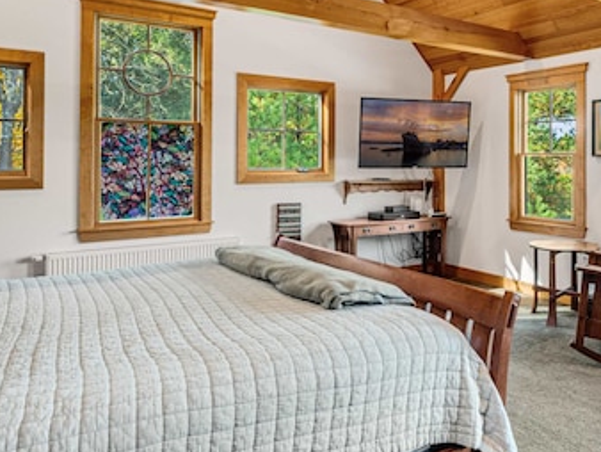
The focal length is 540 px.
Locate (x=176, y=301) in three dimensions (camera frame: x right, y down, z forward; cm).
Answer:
(-46, 28, 230)

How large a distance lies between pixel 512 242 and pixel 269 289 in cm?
376

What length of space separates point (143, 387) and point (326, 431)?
52cm

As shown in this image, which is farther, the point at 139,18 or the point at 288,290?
the point at 139,18

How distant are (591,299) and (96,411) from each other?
3220 millimetres

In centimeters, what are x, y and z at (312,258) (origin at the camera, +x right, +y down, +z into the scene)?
(8, 17, 306)

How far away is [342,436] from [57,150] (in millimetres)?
3621

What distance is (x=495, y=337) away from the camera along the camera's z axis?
190 centimetres

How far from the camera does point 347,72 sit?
18.1ft

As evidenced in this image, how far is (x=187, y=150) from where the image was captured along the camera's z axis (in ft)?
16.2

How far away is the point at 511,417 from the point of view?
111 inches

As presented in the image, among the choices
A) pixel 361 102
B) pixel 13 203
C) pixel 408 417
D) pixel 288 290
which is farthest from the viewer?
pixel 361 102

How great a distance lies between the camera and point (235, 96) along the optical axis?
5008 millimetres

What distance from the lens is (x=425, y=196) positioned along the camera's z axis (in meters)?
6.13

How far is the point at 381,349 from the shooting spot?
1.73 meters

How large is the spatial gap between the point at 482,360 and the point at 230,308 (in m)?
0.94

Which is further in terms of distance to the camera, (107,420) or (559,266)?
(559,266)

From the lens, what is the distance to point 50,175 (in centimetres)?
446

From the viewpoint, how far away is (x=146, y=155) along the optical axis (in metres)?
4.80

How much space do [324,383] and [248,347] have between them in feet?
0.81

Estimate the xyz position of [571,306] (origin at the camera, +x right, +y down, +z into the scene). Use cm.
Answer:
(236, 71, 452)

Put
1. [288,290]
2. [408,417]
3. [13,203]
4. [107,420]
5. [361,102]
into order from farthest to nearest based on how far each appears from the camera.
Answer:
[361,102], [13,203], [288,290], [408,417], [107,420]
